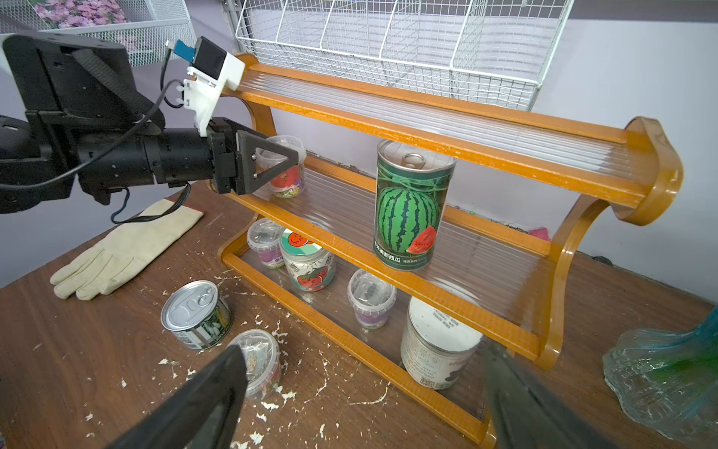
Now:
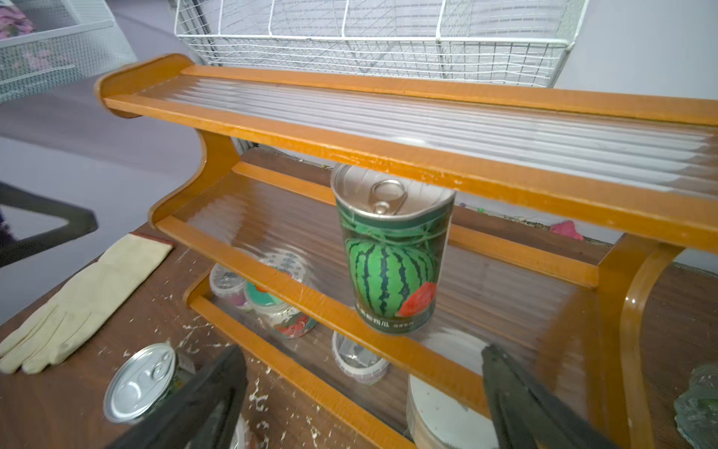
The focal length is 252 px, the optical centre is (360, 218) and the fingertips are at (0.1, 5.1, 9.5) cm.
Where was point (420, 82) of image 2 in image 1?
[436, 97]
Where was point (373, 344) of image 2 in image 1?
[387, 275]
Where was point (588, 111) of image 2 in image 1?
[547, 127]
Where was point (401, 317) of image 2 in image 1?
[410, 254]
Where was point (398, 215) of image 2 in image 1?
[421, 169]
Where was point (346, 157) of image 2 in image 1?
[390, 135]
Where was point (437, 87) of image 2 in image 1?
[448, 101]
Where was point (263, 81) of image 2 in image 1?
[319, 82]
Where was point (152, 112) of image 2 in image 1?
[242, 94]
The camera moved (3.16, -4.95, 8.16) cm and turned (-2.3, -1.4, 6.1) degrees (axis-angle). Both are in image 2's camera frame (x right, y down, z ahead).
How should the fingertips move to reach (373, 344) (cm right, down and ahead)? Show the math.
Match in image 1: (387, 275)
Lens distortion: small
Corrected for the turn = (387, 275) rotated by (2.3, 1.4, -6.1) degrees = (398, 261)
Parallax in y = 261 - 344 = -83 px
Pixels from centre = 261 - 218 = 43 px
Depth = (focal length · move down - pixels from centre · move ahead) / parallax = (252 · (-4.95) - 43 · 8.16) / (-83) = (-1247.4 - 350.88) / (-83) = -1598.28 / (-83) = 19.3 cm
Right of the camera ≈ 1.0 cm
Down from the camera ≈ 9.1 cm
From the fingertips = (right, down, depth) - fingertips = (1.0, 9.1, 19.3) - (0.1, 5.1, 9.5) = (0.9, 4.0, 9.8) cm
Between the fingers? no
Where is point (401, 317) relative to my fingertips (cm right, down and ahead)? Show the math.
Match in image 1: (410, 254)
Lens distortion: small
Corrected for the turn = (410, 254) rotated by (2.3, 1.4, -6.1) degrees = (419, 238)
Parallax in y = 238 - 317 = -79 px
Pixels from centre = 238 - 218 = 20 px
Depth = (focal length · move down - pixels from centre · move ahead) / parallax = (252 · (-4.95) - 20 · 8.16) / (-79) = (-1247.4 - 163.2) / (-79) = -1410.6 / (-79) = 17.9 cm
Right of the camera ≈ 2.9 cm
Down from the camera ≈ 6.6 cm
From the fingertips = (right, down, depth) - fingertips = (2.9, 6.6, 17.9) - (0.1, 5.1, 9.5) = (2.8, 1.5, 8.4) cm
Between the fingers? no
